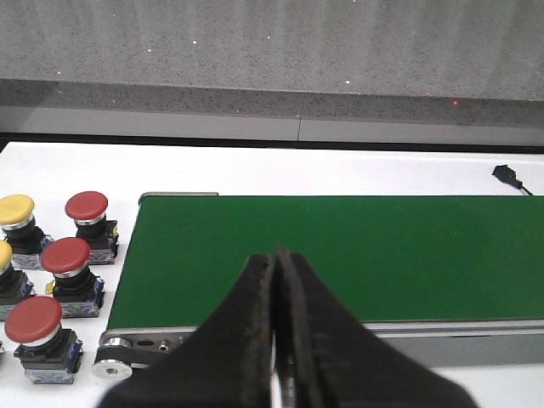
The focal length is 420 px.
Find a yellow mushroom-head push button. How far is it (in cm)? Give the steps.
Position in the image: (27, 240)
Edge pixels: (12, 195), (38, 268)
Size in the image = √((38 - 12)² + (268 - 195)²) = 77 px
True size ≈ 8.0 cm
Depth = focal length · true size / size in the image = 420 · 8.0 / 77 = 43.6 cm
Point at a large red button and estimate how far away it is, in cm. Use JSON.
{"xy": [87, 204], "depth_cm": 40.3}
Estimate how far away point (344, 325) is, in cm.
7.8
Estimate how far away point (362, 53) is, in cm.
67.1
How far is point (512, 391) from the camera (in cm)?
36.3
